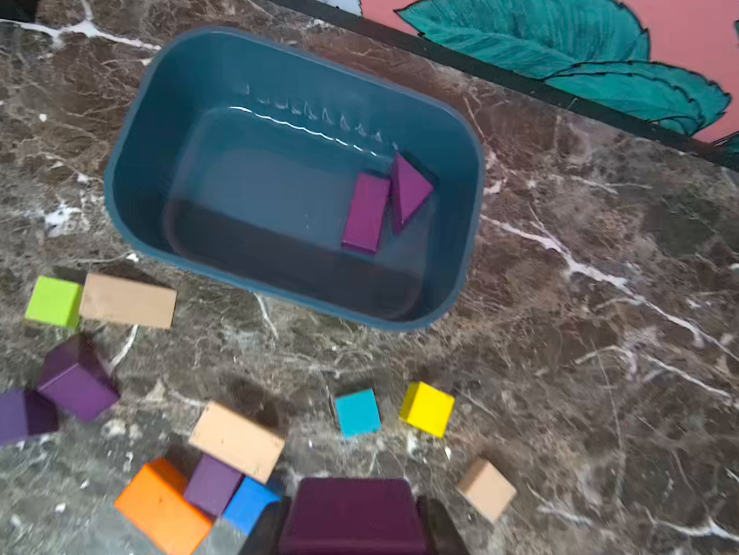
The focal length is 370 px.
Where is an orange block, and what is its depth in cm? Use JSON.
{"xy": [150, 502], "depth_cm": 24.4}
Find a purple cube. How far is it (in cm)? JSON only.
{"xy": [73, 378], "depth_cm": 25.4}
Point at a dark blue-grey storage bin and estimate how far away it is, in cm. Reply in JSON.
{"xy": [257, 127], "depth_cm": 31.8}
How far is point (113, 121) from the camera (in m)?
0.31
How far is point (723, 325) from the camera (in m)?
0.34
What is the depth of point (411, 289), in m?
0.31
